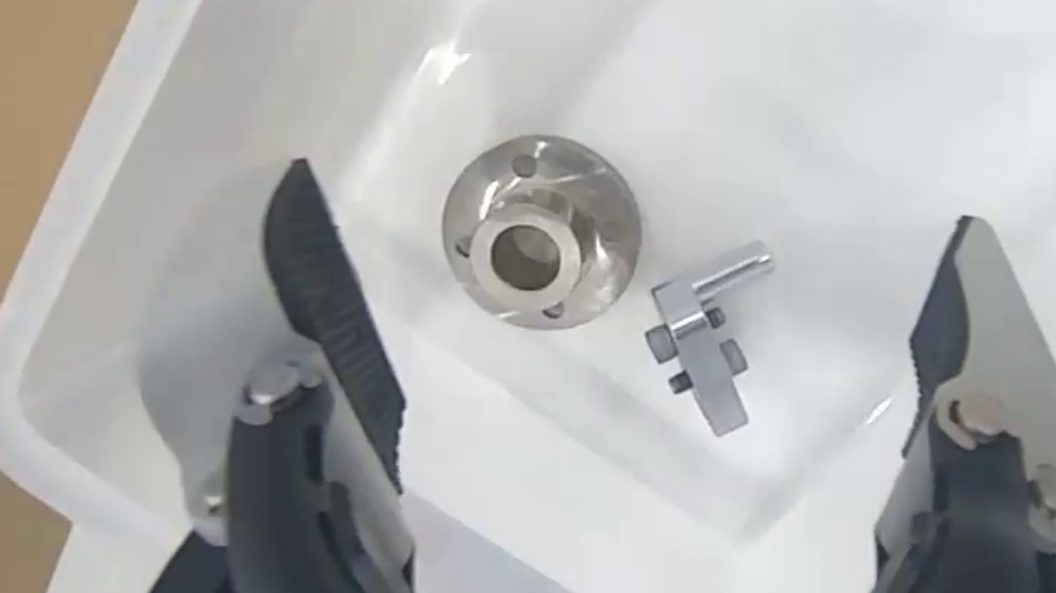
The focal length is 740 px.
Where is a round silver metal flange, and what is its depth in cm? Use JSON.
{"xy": [543, 226], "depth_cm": 18.4}
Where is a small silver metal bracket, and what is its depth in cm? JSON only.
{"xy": [687, 304], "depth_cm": 20.0}
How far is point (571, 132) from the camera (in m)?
0.201
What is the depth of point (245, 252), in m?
0.098
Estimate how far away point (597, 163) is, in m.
0.190
